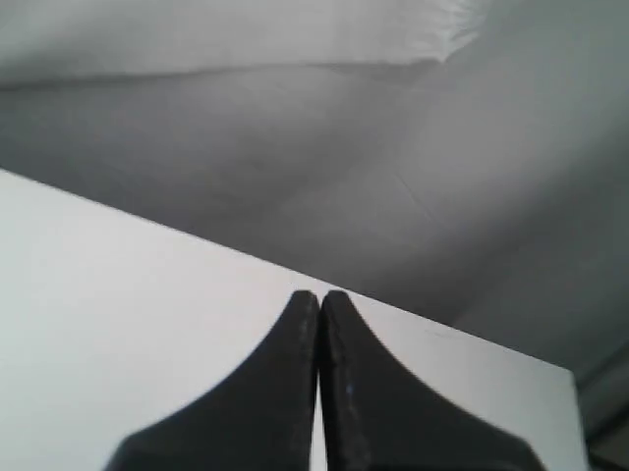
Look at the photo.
### The spot at (x=614, y=246) further away than the spot at (x=478, y=50)? Return a boolean.
true

### Which one is less deep in the scene, the spot at (x=554, y=178) or the spot at (x=274, y=196)?
the spot at (x=554, y=178)

### What distance separates the grey cloth at pixel (x=324, y=147) from the camera? No need to be exact.
690 millimeters

### Which is farther out, the spot at (x=31, y=207) or the spot at (x=292, y=254)?
the spot at (x=292, y=254)

### distance from camera to the spot at (x=525, y=73)? No need to be exact.
573 millimeters

### Please compute the straight-line distance between the grey cloth at pixel (x=324, y=147) and the spot at (x=554, y=178). No need to be exact.
312 millimeters

